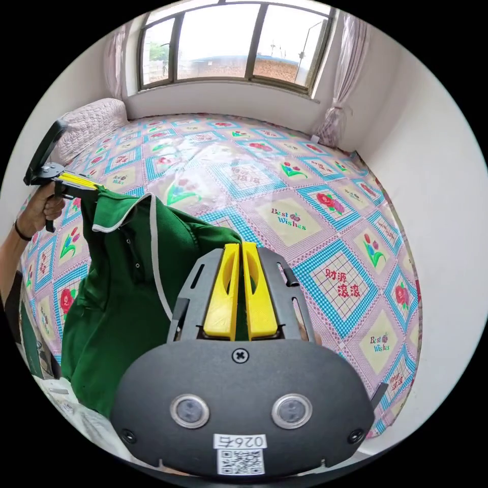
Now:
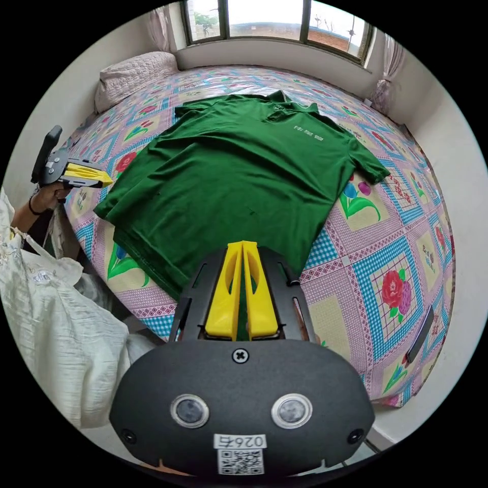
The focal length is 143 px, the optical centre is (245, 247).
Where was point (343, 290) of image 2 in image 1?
hidden
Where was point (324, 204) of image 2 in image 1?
hidden
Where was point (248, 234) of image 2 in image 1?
hidden
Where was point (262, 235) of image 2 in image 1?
hidden
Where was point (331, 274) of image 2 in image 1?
hidden
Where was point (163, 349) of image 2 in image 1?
on the gripper
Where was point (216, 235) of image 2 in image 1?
hidden
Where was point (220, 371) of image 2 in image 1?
on the gripper
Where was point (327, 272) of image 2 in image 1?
hidden
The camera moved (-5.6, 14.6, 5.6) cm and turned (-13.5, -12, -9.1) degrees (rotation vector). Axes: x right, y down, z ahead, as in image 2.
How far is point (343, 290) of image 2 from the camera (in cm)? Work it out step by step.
Match in image 1: hidden, so can't triangulate
Depth: about 25.3 cm
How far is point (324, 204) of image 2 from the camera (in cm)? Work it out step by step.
Match in image 1: hidden, so can't triangulate
Depth: about 27.7 cm
